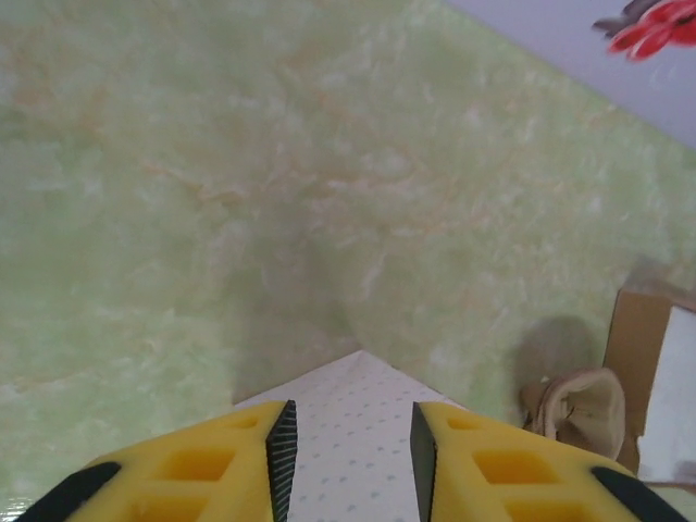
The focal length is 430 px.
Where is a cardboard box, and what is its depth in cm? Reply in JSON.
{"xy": [650, 347], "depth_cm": 43.2}
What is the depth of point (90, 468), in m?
0.062
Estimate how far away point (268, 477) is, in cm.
6.9
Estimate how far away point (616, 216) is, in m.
0.476
